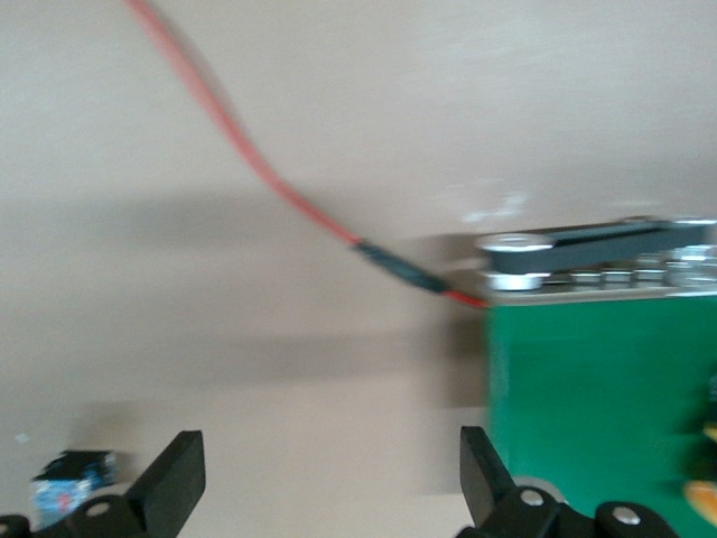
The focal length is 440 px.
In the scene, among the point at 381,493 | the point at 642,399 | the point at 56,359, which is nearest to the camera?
the point at 642,399

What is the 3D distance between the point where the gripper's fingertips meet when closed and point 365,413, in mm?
129

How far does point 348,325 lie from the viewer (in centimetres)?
27.0

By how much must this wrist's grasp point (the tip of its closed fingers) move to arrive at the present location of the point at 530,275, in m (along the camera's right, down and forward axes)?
(0.086, -0.062, 0.029)

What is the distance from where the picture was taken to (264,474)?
304 millimetres

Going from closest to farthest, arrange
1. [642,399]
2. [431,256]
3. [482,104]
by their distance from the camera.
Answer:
[642,399] < [482,104] < [431,256]

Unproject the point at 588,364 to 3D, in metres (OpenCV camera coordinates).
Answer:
(0.107, 0.043, 0.203)

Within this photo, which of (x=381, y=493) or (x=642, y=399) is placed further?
(x=381, y=493)

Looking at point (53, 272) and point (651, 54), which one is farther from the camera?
point (53, 272)

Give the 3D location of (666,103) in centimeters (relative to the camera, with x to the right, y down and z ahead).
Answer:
(16.4, -9.2, 23.2)

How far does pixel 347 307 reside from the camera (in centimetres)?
26.7

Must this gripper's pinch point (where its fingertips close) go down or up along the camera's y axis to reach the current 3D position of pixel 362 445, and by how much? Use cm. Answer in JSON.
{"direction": "down", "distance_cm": 5.5}

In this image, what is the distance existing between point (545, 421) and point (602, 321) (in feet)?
0.19

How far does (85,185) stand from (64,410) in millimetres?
155

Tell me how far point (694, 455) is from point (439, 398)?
135mm

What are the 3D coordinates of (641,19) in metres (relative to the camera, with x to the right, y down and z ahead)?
(0.143, -0.130, 0.221)

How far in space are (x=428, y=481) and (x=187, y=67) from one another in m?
0.30

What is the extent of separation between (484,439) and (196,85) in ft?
0.72

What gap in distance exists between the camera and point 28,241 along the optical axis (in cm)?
25.5

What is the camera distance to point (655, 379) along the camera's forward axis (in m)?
0.20

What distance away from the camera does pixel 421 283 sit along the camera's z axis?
0.858ft

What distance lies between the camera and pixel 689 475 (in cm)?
21.8

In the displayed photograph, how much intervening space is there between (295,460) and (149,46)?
26.7 cm

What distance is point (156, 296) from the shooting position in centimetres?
26.5

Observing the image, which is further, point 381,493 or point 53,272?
point 381,493

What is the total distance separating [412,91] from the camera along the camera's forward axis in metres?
0.23

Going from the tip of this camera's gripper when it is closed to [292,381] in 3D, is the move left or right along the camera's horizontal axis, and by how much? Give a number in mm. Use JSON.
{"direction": "left", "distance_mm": 35}
